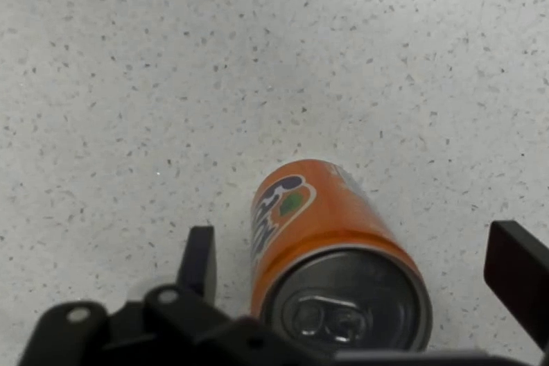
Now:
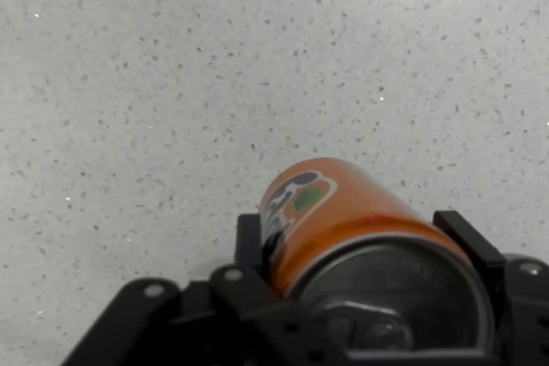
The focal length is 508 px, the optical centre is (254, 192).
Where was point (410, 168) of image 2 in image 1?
hidden
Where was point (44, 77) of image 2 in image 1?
out of view
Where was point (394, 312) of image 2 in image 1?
moved
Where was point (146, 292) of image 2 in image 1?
on the gripper
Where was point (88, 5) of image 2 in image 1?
out of view
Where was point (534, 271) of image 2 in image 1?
on the gripper
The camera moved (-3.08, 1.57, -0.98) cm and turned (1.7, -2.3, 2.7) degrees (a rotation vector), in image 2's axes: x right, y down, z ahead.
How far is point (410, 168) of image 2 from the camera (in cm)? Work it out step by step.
Match in image 1: hidden, so can't triangulate
Depth by eye ≈ 25.9 cm
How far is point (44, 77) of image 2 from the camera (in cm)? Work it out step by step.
Match in image 1: out of view, so can't triangulate
Depth by eye ≈ 24.8 cm
